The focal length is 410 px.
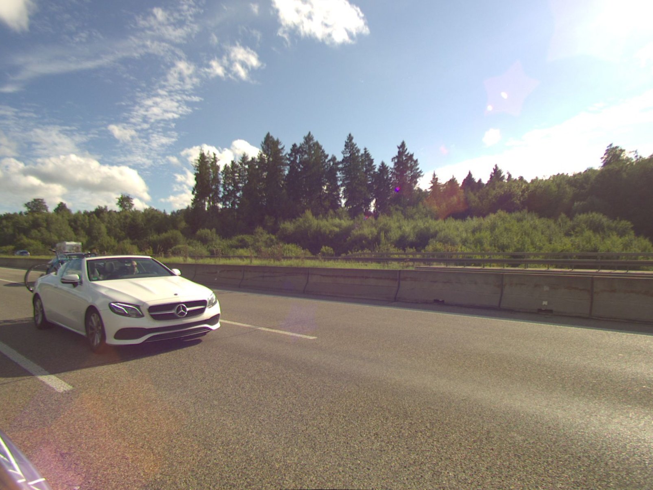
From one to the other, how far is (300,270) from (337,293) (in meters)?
1.92

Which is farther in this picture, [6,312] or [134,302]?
[6,312]

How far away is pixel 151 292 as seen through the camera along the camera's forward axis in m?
7.40

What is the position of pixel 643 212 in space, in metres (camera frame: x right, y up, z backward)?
(61.03, 6.15, -78.29)

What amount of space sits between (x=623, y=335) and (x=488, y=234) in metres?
61.3

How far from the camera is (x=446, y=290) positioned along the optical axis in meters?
10.3

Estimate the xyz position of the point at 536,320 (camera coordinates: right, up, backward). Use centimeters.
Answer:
(436, -152, -847)

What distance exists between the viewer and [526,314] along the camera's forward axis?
8.87 meters

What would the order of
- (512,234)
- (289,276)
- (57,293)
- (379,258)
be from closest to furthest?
(57,293) < (289,276) < (379,258) < (512,234)

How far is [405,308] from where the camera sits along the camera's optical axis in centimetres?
1032

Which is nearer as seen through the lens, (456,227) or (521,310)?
(521,310)

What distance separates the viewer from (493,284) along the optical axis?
9.56 meters

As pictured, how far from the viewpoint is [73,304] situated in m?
6.87

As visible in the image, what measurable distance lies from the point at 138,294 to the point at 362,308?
209 inches

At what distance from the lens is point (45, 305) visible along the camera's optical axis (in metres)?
7.25

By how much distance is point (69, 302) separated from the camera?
6751 mm

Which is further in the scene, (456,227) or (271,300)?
(456,227)

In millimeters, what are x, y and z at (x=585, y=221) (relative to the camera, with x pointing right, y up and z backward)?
(43215, 3800, -68026)

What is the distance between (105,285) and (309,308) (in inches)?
193

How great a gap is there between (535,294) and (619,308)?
1.52 m

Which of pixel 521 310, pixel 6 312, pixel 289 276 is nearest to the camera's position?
pixel 521 310

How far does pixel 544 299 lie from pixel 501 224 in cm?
6736

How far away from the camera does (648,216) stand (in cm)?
7910
